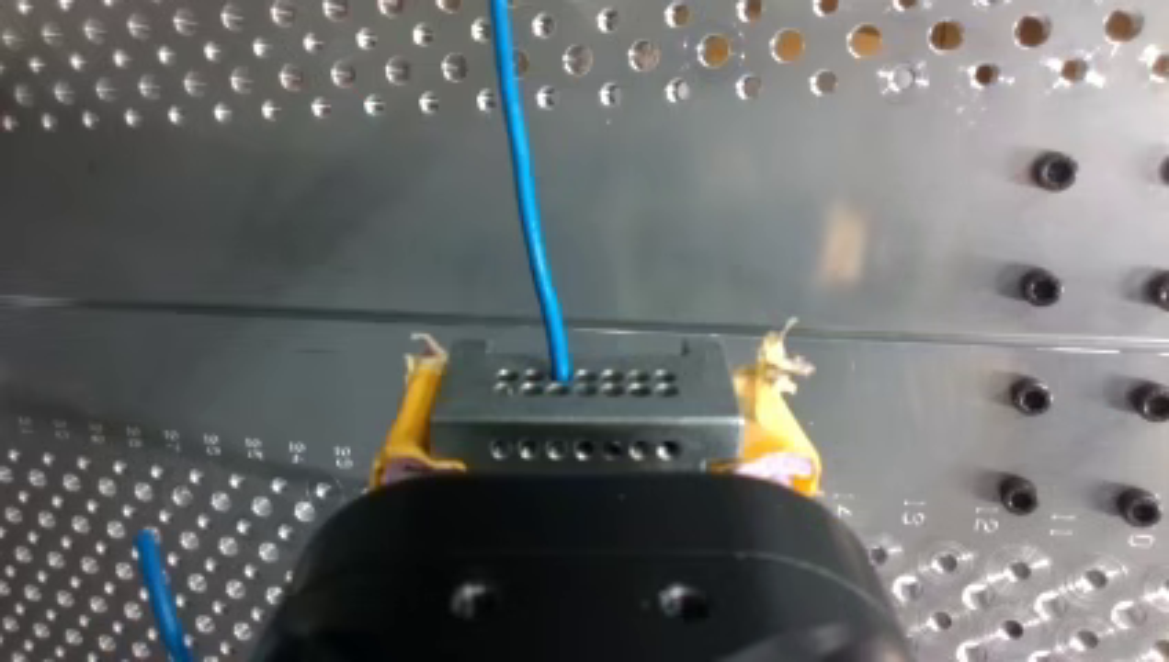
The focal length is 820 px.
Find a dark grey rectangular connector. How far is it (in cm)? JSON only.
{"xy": [643, 415], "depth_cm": 11.1}
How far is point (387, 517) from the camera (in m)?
0.081
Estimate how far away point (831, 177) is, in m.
0.231
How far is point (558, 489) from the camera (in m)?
0.084
